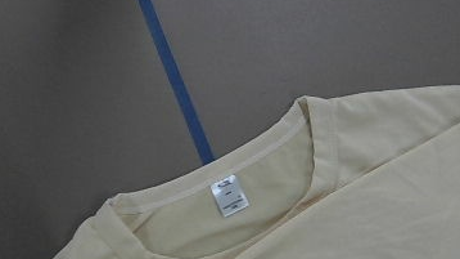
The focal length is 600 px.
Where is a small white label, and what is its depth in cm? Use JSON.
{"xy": [228, 195], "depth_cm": 43.9}
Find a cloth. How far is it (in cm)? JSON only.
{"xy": [400, 255], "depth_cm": 42.1}
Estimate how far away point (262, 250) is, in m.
0.423
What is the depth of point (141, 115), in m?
0.462
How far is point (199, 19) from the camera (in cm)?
48.5
